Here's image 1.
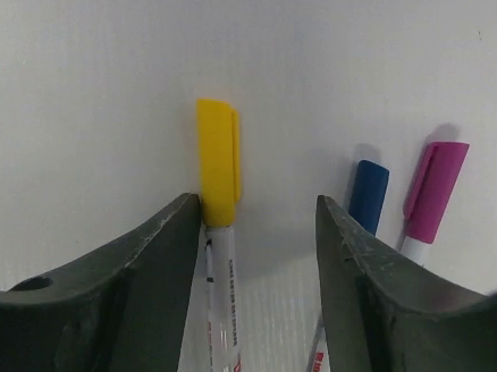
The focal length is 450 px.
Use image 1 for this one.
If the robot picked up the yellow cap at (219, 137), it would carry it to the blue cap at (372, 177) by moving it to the right in the frame.
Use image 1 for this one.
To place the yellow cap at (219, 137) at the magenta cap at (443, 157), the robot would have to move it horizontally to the right in the image.
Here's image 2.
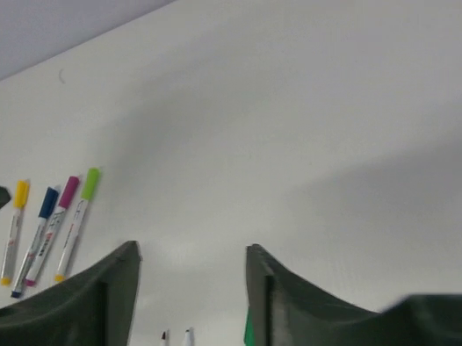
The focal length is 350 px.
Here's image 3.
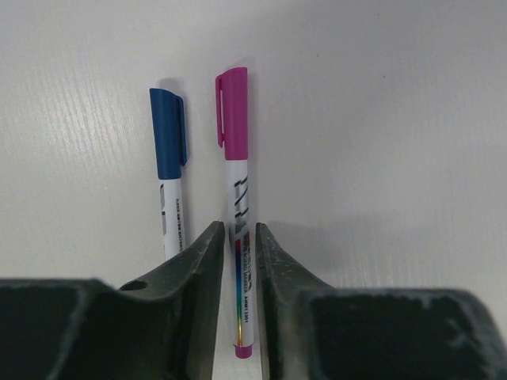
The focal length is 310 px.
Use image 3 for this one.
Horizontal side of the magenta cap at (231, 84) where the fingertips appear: right
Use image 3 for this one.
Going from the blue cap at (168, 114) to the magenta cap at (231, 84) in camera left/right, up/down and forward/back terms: 29 mm right, 11 mm up and 6 mm back.
